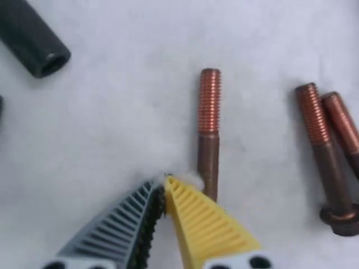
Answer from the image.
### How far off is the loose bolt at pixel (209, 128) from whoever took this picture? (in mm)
115 millimetres.

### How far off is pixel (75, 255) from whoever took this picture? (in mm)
78 millimetres.

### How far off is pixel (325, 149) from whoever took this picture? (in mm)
117 millimetres.

